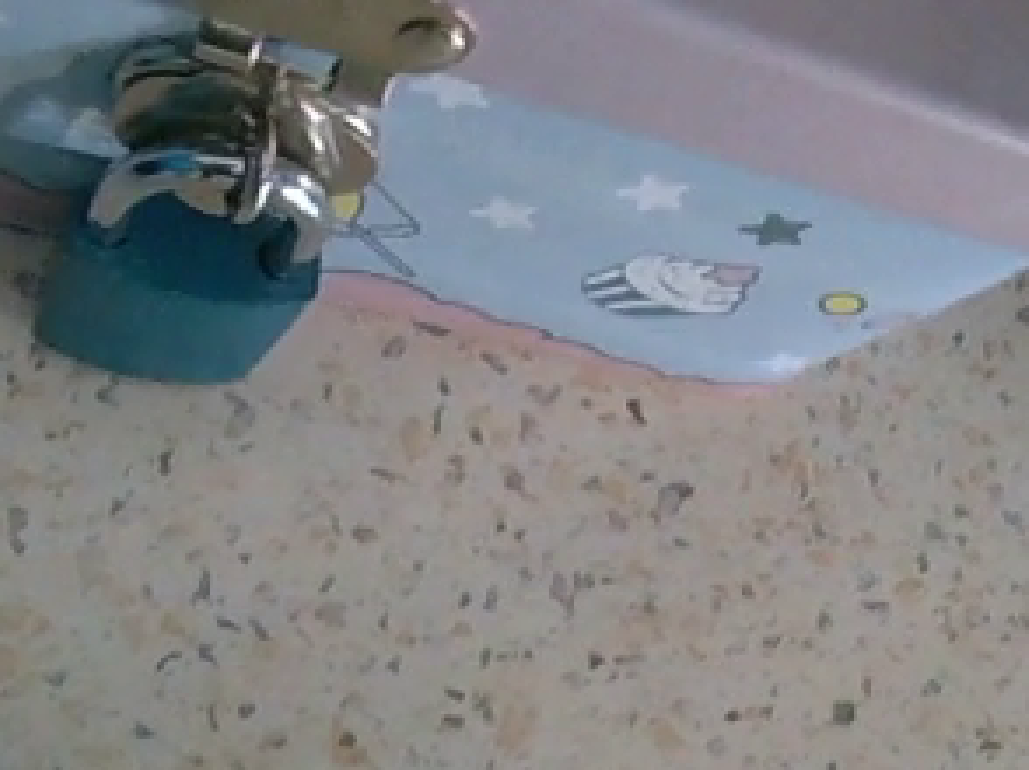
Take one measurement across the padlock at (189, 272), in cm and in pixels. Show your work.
Physical size: about 2.2 cm
Edges: (80, 227), (294, 315)
Size in pixels = sqrt((294 - 80)^2 + (315 - 227)^2) = 231 px
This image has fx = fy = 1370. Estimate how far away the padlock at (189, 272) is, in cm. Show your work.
Distance from the camera = focal length * physical size / size in pixels = 1370 * 2.2 / 231 = 13.0 cm
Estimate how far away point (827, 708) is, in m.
0.178
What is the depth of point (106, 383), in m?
0.150
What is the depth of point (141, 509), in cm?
14.9
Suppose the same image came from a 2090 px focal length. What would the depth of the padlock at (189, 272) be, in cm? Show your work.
Distance from the camera = focal length * physical size / size in pixels = 2090 * 2.2 / 231 = 19.9 cm
